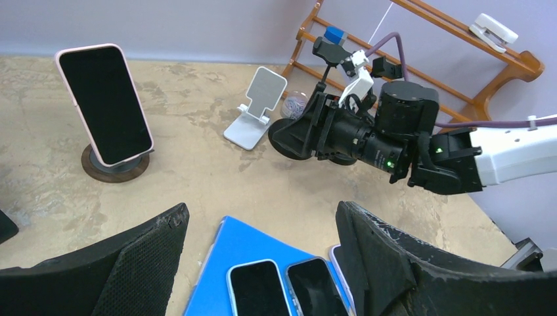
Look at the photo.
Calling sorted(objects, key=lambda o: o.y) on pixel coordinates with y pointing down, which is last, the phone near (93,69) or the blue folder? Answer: The blue folder
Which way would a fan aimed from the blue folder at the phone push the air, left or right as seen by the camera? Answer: Left
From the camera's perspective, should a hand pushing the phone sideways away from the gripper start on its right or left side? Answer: Right
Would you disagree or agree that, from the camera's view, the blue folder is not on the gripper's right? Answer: Agree
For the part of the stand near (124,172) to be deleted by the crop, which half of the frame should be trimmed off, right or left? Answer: Left
